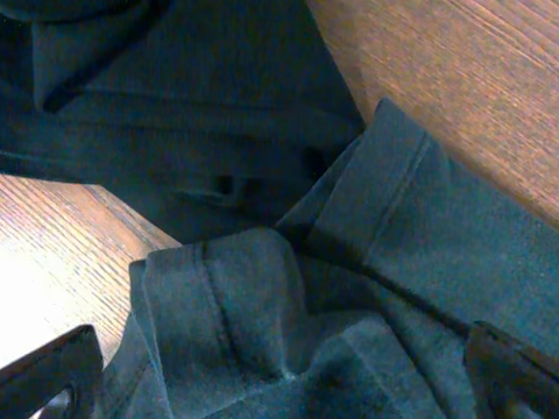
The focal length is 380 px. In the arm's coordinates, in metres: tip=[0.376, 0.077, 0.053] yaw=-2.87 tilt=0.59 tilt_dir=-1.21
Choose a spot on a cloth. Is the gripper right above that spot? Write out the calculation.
Cloth: pixel (299, 320)
Spot straight below the gripper: (287, 327)
Offset right in the picture ≈ 0.004 m
Offset up in the picture ≈ 0.002 m
Picture right, in the arm's axes = (cos(yaw), sin(yaw)) = (cos(-2.87), sin(-2.87)) = (-0.963, -0.268)
Picture up, in the arm's axes = (-sin(yaw), cos(yaw)) = (0.268, -0.963)
Move = offset right × picture right + offset up × picture up = 0.004 × (-0.963, -0.268) + 0.002 × (0.268, -0.963) = (-0.003, -0.003) m
Goal = tip + move = (0.376, 0.077) + (-0.003, -0.003) = (0.373, 0.074) m
Length of the move = √((-0.003)² + (-0.003)²) = 0.004 m
Lined up (within 0.02 m)? 0.004 < 0.02, so yes
